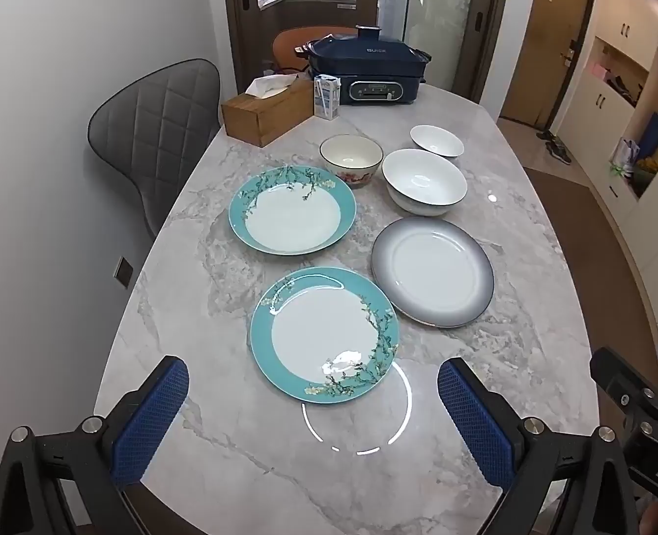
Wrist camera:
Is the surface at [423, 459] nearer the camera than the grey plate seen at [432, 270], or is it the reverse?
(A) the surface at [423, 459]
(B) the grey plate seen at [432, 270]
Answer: A
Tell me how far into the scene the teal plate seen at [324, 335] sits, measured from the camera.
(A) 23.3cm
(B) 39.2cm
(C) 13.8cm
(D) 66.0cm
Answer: B
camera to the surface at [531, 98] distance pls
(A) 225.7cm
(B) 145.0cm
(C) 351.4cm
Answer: A
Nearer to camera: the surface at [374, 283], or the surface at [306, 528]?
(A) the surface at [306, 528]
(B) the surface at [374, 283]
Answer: A
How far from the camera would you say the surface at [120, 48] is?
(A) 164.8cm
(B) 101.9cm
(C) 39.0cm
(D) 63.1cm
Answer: D
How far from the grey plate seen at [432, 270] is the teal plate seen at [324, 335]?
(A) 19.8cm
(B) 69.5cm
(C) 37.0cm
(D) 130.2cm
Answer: A
